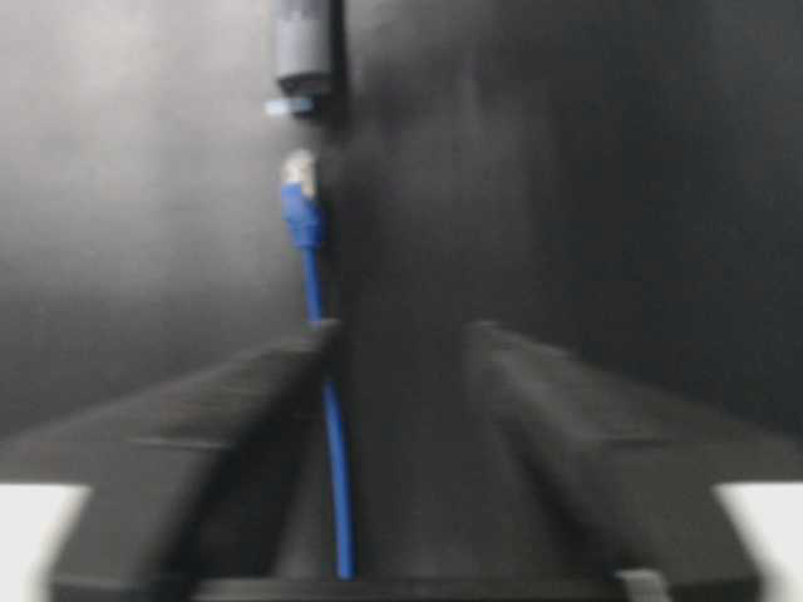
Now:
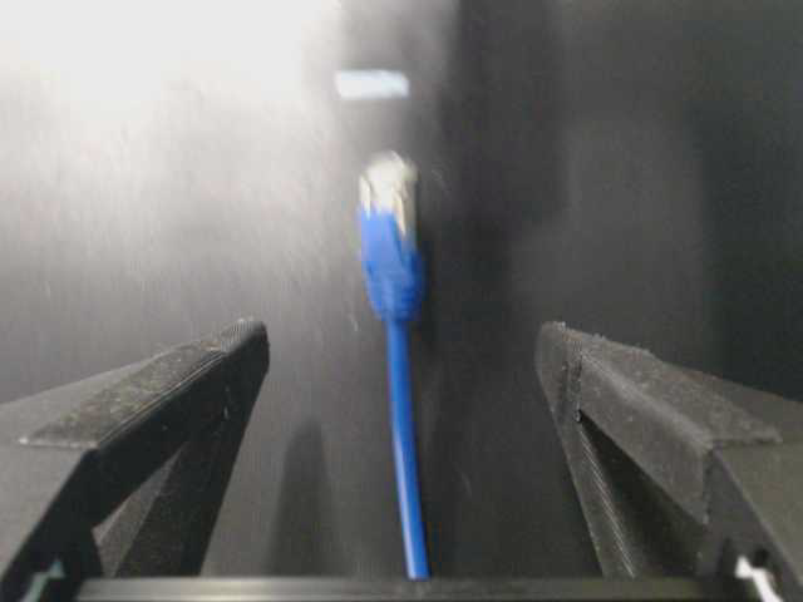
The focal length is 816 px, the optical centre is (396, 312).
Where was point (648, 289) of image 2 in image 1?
[464, 223]
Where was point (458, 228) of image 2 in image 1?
[346, 194]
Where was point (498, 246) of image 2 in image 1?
[371, 203]
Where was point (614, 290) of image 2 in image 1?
[443, 225]
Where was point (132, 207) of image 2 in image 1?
[138, 194]
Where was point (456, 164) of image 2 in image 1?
[342, 153]
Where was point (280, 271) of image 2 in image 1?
[235, 228]
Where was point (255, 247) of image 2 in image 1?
[218, 214]
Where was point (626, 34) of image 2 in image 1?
[448, 62]
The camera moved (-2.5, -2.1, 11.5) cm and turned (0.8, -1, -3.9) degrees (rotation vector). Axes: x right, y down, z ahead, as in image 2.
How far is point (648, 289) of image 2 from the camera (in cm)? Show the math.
In image 1: (464, 223)
Lens distortion: small
With the camera's turn undone = (464, 223) rotated by (-0.8, 1, 3.9) degrees = (484, 240)
Shift in x = 484 - 648 = -164 px
Pixels from centre = 484 - 396 = 88 px
Depth = (focal length * move right - pixels from centre * move ahead) / shift = (816 * (-2.5) - 88 * 11.5) / (-164) = (-2040 - 1012) / (-164) = -3052 / (-164) = 18.6 cm
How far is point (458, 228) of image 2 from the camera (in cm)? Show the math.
In image 1: (346, 194)
Lens distortion: small
With the camera's turn undone = (346, 194) rotated by (-0.8, 1, 3.9) degrees = (368, 203)
Shift in x = 368 - 458 = -90 px
Pixels from centre = 368 - 396 = -28 px
Depth = (focal length * move right - pixels from centre * move ahead) / shift = (816 * (-2.5) - (-28) * 11.5) / (-90) = (-2040 - (-322)) / (-90) = -1718 / (-90) = 19.1 cm
